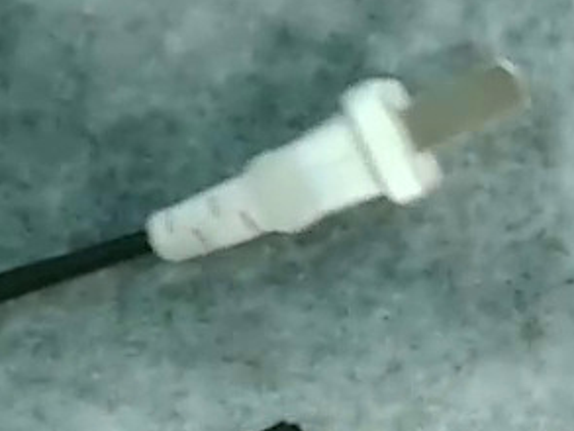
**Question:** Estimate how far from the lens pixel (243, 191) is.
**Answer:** 11.5 cm.

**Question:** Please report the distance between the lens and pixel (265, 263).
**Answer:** 13.0 cm.

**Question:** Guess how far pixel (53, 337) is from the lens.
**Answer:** 13.5 cm.

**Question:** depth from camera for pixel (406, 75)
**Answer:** 12.1 cm.

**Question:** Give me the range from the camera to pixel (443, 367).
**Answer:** 13.2 cm.

